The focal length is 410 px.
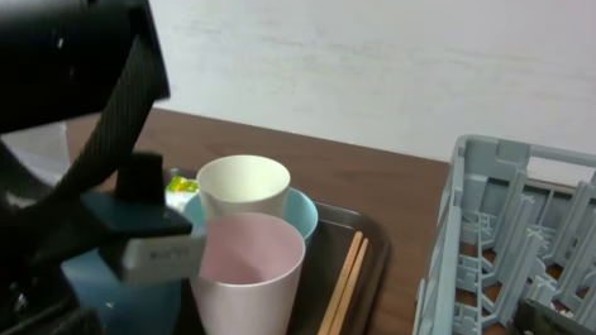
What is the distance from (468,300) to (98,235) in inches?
11.30

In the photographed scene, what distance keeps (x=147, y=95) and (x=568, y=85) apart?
539 millimetres

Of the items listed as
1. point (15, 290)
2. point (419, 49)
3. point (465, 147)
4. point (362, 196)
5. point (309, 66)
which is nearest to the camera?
point (15, 290)

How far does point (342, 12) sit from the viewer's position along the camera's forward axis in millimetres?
572

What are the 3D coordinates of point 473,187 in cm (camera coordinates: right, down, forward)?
(18.7, 2.2, 43.4)

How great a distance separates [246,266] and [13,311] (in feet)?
0.542

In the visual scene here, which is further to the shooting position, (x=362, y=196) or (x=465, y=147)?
(x=362, y=196)

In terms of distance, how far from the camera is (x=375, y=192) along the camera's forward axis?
507 millimetres

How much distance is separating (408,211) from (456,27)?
24.9cm

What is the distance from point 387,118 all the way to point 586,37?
0.254 m

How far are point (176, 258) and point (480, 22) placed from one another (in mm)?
488

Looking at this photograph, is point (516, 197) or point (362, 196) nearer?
point (516, 197)

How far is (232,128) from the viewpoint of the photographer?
0.673m

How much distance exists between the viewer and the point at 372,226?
16.56 inches

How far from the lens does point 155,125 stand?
666mm

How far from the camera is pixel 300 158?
22.92 inches

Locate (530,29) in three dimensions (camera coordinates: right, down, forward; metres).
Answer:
(0.283, -0.167, 0.503)

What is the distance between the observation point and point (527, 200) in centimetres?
39.7

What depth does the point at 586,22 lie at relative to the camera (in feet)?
1.581

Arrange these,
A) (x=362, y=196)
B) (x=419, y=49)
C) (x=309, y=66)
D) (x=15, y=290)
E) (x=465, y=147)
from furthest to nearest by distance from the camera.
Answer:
(x=309, y=66) → (x=419, y=49) → (x=362, y=196) → (x=465, y=147) → (x=15, y=290)

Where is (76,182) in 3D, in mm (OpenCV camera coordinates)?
(-93, 7, 173)

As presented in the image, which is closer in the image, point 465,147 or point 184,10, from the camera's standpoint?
point 465,147

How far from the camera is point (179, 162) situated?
1.816 ft
